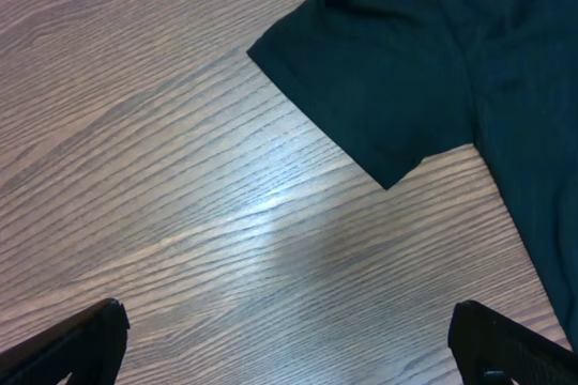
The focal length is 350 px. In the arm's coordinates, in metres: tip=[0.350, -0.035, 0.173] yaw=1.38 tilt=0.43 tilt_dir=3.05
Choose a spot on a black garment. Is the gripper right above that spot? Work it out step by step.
Black garment: pixel (421, 76)
Going straight down, the gripper lands at: (299, 234)
Offset right in the image ≈ 0.093 m
Offset up in the image ≈ 0.124 m
Image right, in the arm's axes = (cos(yaw), sin(yaw)) = (cos(1.38), sin(1.38)) = (0.190, 0.982)
Image up, in the arm's axes = (-sin(yaw), cos(yaw)) = (-0.982, 0.190)
Move = offset right × image right + offset up × image up = 0.093 × (0.190, 0.982) + 0.124 × (-0.982, 0.190) = (-0.104, 0.115) m
New position = tip + move = (0.350, -0.035) + (-0.104, 0.115) = (0.246, 0.080) m
Length of the move = √((-0.104)² + 0.115²) = 0.155 m
Lined up (within 0.02 m)? 0.155 ≥ 0.02, so no
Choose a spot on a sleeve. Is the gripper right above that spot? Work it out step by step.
Sleeve: pixel (361, 58)
Going straight down, the gripper lands at: (299, 234)
Offset right in the image ≈ 0.047 m
Offset up in the image ≈ 0.140 m
Image right, in the arm's axes = (cos(yaw), sin(yaw)) = (cos(1.38), sin(1.38)) = (0.190, 0.982)
Image up, in the arm's axes = (-sin(yaw), cos(yaw)) = (-0.982, 0.190)
Move = offset right × image right + offset up × image up = 0.047 × (0.190, 0.982) + 0.140 × (-0.982, 0.190) = (-0.129, 0.073) m
New position = tip + move = (0.350, -0.035) + (-0.129, 0.073) = (0.221, 0.038) m
Length of the move = √((-0.129)² + 0.073²) = 0.148 m
Lined up (within 0.02 m)? 0.148 ≥ 0.02, so no
